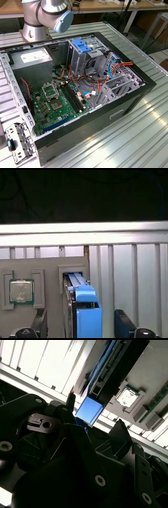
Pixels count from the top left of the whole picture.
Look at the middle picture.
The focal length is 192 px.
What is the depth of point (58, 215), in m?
1.15
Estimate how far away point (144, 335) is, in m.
0.10
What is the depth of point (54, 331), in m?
0.30
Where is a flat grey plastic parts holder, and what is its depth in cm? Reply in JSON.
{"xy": [51, 269], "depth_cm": 30.1}
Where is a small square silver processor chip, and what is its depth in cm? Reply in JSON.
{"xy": [21, 292], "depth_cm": 28.7}
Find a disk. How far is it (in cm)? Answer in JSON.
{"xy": [88, 324], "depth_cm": 15.3}
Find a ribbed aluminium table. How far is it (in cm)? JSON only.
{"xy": [157, 278], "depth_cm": 31.9}
